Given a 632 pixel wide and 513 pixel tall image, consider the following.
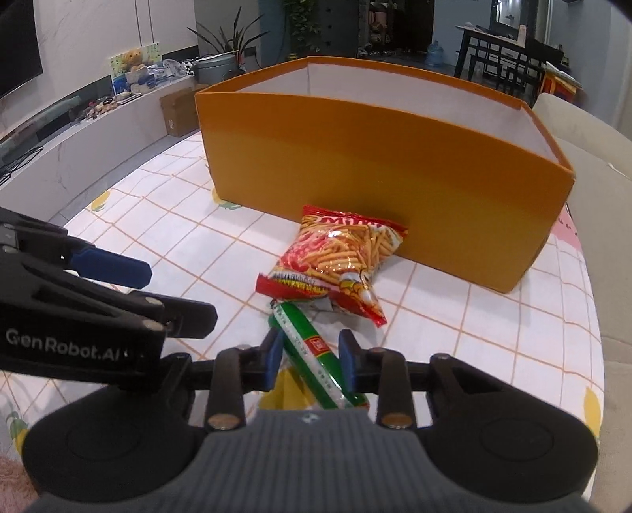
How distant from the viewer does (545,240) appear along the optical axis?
15.3cm

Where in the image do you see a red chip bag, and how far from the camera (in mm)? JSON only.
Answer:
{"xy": [336, 257], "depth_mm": 170}

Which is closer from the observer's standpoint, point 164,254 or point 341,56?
point 164,254

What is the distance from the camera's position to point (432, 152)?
0.521 ft

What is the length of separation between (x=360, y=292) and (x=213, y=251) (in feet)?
0.445

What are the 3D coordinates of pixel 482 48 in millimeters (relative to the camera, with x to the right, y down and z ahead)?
(1830, -2356, 2132)

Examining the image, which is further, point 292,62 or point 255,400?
point 292,62

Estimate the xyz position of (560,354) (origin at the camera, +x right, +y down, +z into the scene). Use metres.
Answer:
(0.189, 0.067, 0.159)

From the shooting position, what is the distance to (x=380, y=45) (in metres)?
3.787

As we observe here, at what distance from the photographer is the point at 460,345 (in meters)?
0.175

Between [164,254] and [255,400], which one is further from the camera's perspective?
[164,254]

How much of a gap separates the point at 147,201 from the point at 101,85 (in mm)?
1641

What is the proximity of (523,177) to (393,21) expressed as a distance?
584.3 centimetres

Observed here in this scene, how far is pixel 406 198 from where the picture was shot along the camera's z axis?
19.0 cm

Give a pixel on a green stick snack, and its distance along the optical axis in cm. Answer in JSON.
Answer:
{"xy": [316, 359], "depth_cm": 13.5}

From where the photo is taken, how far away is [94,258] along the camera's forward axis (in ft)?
0.439

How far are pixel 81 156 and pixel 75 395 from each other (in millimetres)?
1470

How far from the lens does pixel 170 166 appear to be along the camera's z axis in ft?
1.137

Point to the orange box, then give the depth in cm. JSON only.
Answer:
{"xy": [375, 166], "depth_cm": 18.4}

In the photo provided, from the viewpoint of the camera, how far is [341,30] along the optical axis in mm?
2570
